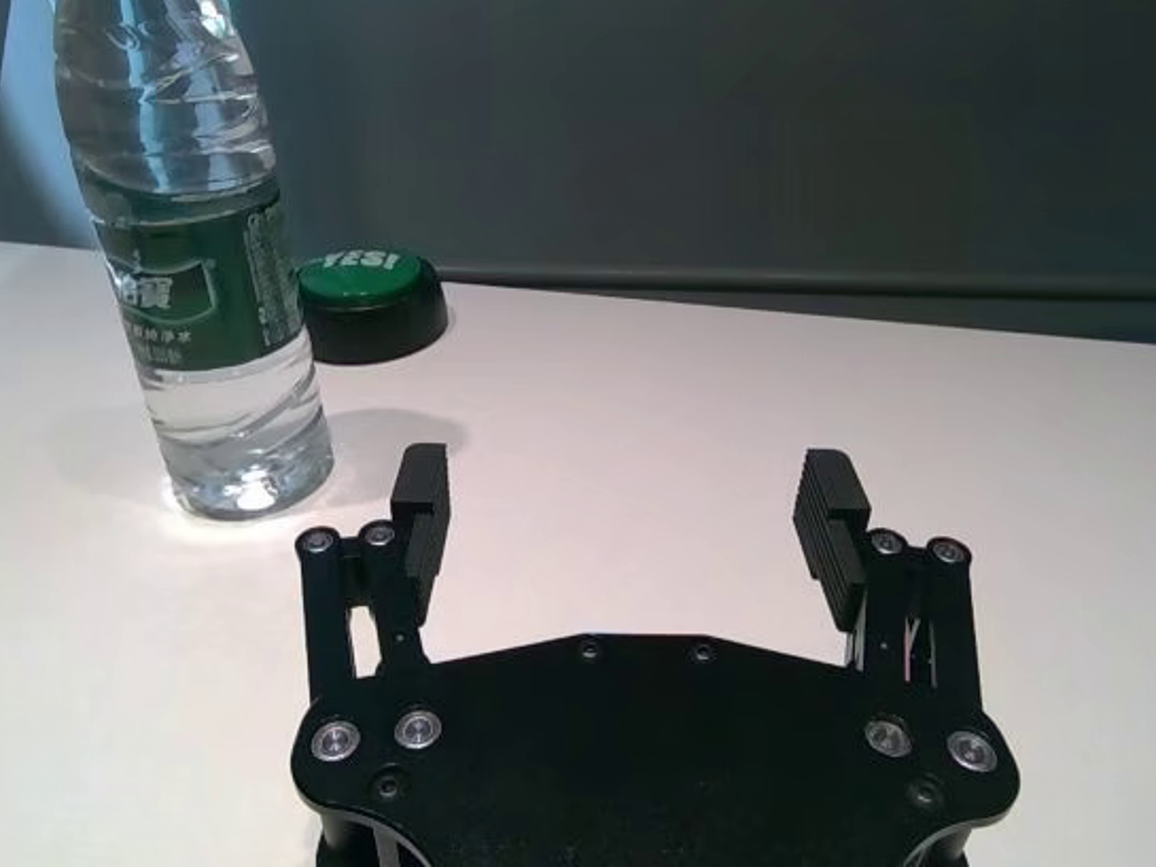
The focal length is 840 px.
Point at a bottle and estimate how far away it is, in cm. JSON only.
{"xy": [155, 87], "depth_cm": 23.9}
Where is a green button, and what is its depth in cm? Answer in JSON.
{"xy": [359, 274], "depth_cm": 42.2}
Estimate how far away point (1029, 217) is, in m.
0.918
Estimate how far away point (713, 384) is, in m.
0.399
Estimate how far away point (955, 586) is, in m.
0.136
